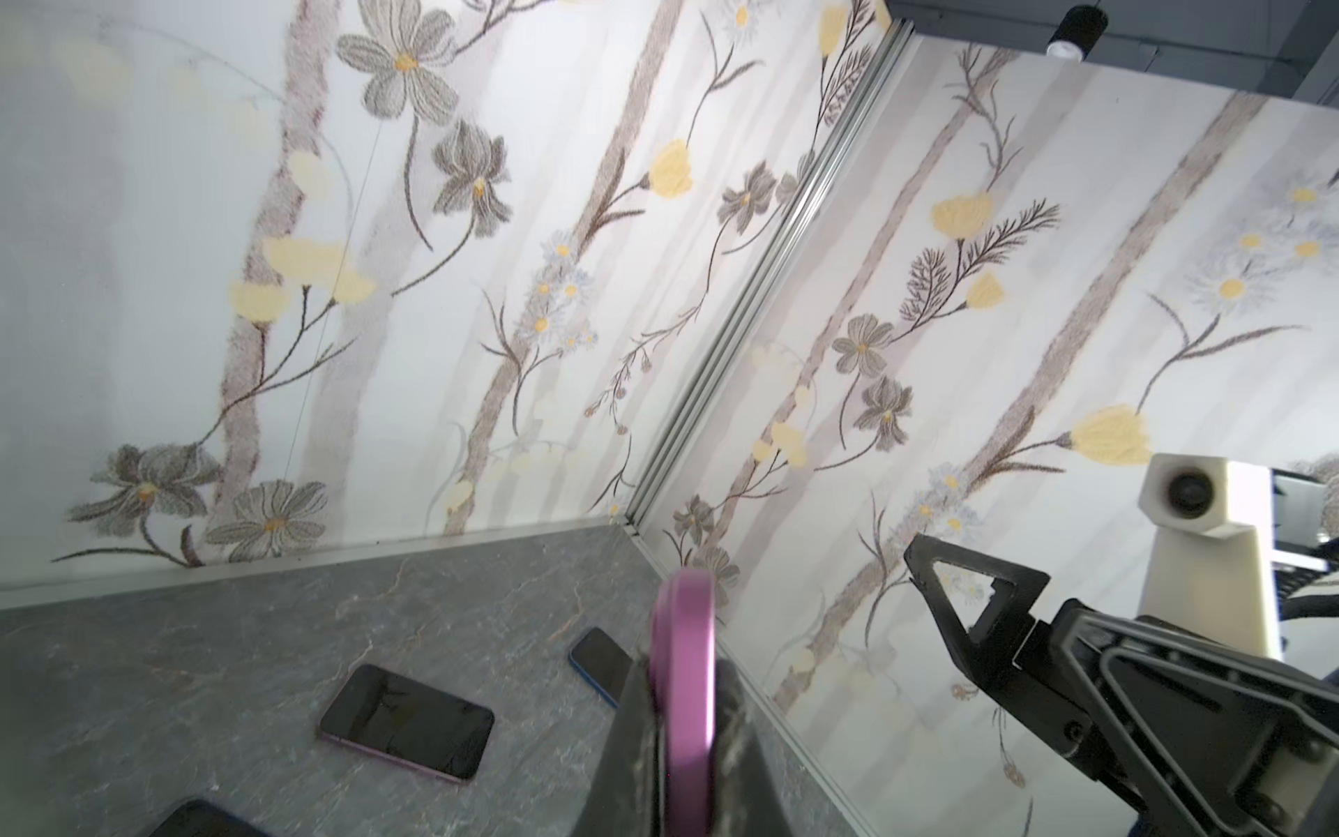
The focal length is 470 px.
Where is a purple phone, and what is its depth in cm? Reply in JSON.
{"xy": [388, 716], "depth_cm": 44.6}
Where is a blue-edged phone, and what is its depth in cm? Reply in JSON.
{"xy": [597, 658], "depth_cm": 62.4}
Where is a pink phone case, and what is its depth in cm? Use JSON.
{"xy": [685, 608], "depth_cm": 7.7}
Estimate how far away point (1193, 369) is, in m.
0.542
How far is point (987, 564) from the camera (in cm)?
23.7
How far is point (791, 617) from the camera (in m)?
0.801
